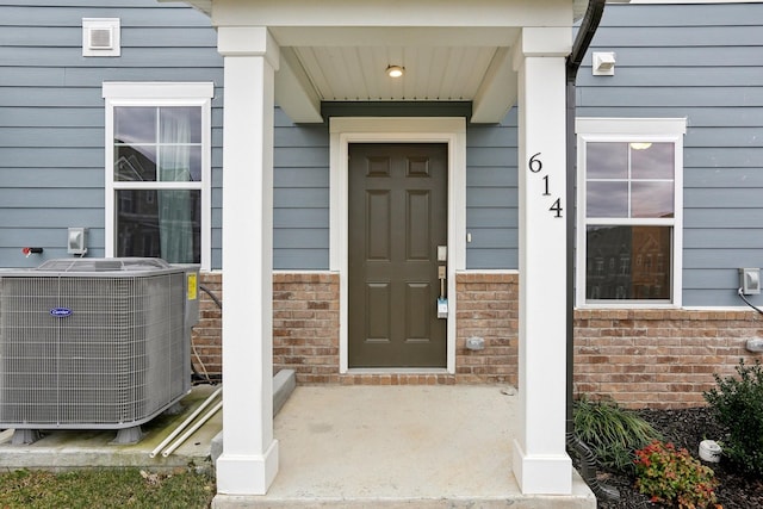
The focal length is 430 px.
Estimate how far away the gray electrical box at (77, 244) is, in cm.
364.6
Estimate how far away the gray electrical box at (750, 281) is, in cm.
362.3
